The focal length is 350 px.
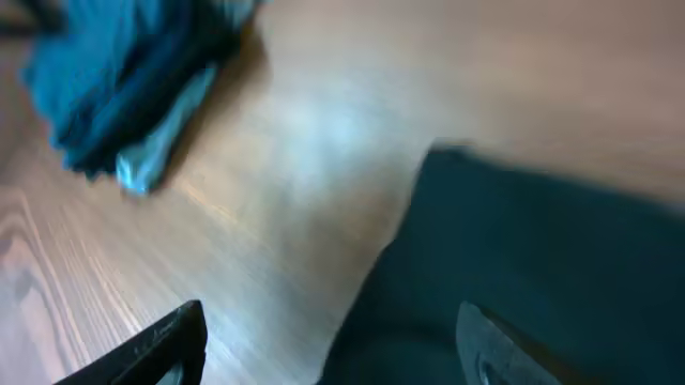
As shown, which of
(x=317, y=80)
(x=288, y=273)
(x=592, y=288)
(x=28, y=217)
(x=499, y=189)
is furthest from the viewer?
(x=28, y=217)

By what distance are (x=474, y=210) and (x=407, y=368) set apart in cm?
10.9

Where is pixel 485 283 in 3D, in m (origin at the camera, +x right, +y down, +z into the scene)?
(0.089, 0.056, 0.210)

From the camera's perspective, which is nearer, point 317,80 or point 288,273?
point 288,273

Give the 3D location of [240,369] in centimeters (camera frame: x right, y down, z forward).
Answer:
(-7.9, 14.2, 27.6)

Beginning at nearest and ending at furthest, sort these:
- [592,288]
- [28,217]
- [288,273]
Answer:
[592,288]
[288,273]
[28,217]

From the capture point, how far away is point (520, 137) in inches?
8.95

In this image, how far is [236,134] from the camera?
1.186ft

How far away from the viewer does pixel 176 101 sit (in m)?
0.379

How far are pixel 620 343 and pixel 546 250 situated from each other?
54mm

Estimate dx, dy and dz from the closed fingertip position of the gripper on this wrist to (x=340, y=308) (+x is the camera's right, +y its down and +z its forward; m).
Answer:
(0.001, 0.050, 0.156)

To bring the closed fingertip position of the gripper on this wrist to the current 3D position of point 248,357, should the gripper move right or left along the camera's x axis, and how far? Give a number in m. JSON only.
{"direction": "left", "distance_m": 0.072}

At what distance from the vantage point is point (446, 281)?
221 millimetres

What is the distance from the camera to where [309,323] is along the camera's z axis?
0.259 metres

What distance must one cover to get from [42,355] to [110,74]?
344 millimetres

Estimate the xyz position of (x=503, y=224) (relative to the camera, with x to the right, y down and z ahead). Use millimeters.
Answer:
(102, 20, 214)

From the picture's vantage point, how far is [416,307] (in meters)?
0.225

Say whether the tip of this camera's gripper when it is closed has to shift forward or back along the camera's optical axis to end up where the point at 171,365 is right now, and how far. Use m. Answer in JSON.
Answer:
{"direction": "back", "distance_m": 0.020}

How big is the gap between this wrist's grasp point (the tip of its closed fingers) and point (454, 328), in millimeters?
144

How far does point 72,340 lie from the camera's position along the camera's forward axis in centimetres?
39.0

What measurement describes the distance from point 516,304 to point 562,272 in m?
0.031

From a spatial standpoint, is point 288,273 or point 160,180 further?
point 160,180

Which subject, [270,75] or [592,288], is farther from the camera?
[270,75]

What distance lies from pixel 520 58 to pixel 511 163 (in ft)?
0.259

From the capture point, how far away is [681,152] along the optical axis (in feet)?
0.610

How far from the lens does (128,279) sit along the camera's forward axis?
1.227 ft

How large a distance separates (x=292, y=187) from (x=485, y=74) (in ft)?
0.579
